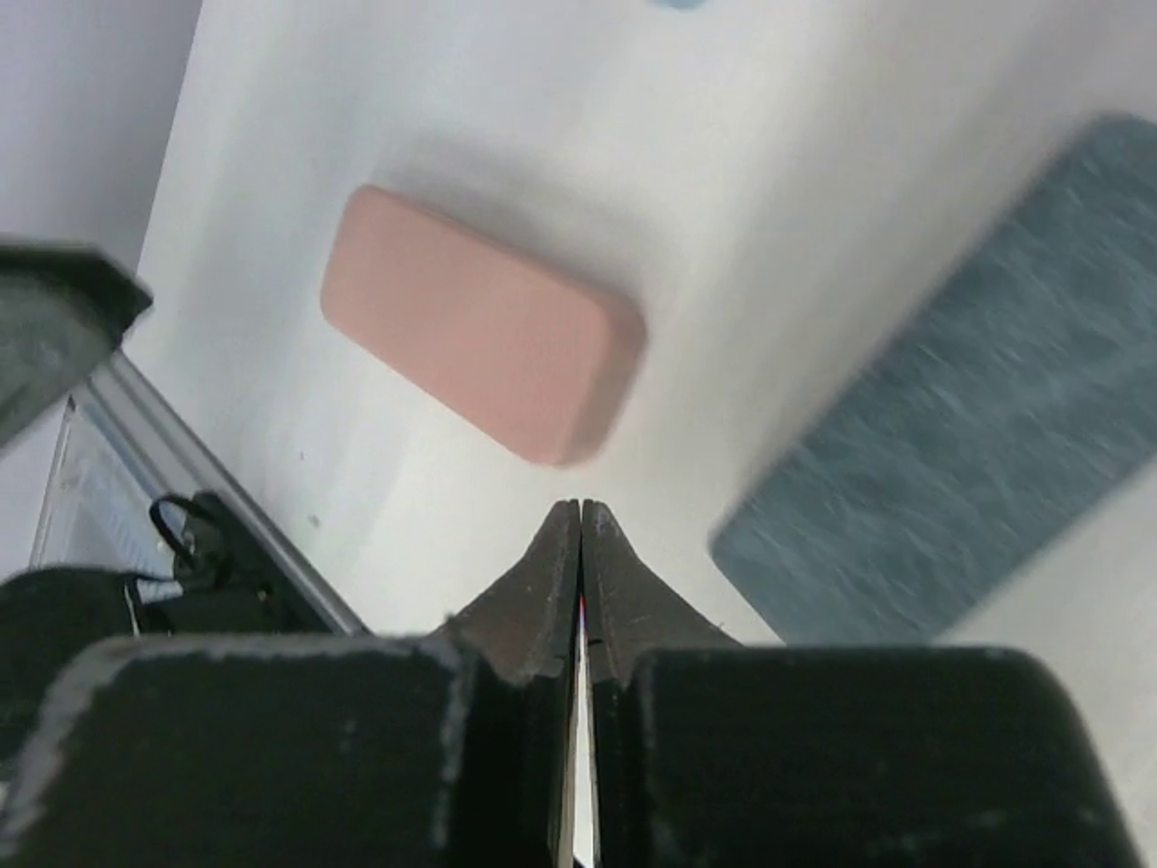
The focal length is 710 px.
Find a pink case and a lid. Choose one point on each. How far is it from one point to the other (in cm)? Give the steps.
Pink case: at (528, 351), depth ≈ 27.1 cm
Lid: at (69, 306), depth ≈ 12.3 cm
Difference in the image plane ≈ 7.0 cm
Depth difference = 27.1 - 12.3 = 14.8 cm
Distance = √(difference in the image plane² + depth difference²) = √(7.0² + 14.8²) = 16.4 cm
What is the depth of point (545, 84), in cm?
30.1
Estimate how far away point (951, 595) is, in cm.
18.9
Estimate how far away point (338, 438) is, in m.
0.38
